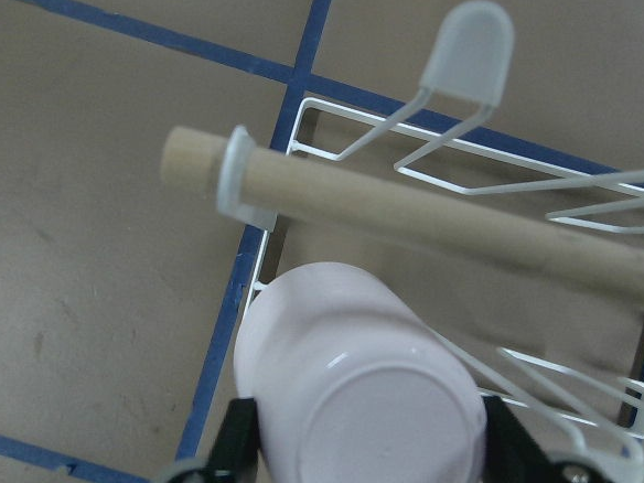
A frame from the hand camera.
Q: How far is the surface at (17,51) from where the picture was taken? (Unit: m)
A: 0.282 m
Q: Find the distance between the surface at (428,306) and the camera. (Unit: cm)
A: 28.3 cm
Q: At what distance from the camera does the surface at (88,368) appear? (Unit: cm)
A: 27.9 cm
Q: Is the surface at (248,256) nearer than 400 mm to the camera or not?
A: yes
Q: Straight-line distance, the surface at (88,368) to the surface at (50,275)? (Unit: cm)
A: 5.5 cm
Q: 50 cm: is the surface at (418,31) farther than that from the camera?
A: no
